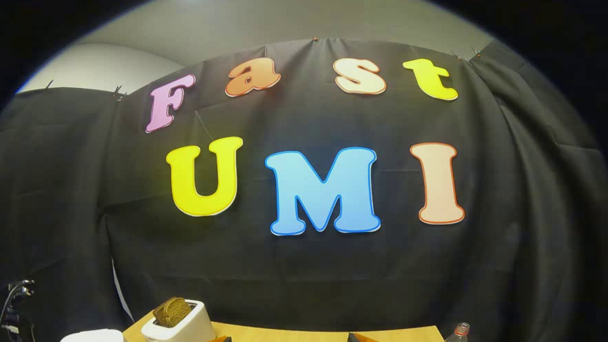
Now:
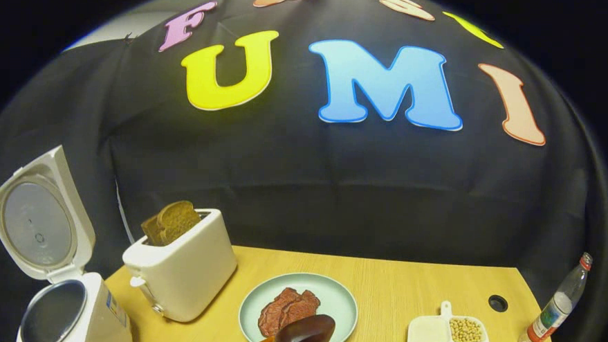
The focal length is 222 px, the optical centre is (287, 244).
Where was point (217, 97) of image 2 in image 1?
[196, 204]
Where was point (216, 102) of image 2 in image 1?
[196, 209]
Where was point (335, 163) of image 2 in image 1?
[282, 264]
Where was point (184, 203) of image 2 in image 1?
[179, 299]
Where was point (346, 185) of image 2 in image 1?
[290, 280]
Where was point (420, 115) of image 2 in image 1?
[345, 223]
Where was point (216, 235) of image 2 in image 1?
[202, 319]
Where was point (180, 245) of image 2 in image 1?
[181, 327]
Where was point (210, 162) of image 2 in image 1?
[193, 257]
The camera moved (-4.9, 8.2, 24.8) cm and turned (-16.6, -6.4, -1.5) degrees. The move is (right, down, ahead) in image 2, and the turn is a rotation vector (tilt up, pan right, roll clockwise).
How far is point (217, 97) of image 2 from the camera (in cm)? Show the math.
Same point in image 1: (196, 204)
Lens distortion: too large to triangulate
Estimated depth ~ 47.1 cm
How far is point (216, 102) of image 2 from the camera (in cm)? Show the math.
Same point in image 1: (196, 209)
Lens distortion: too large to triangulate
Estimated depth ~ 48.1 cm
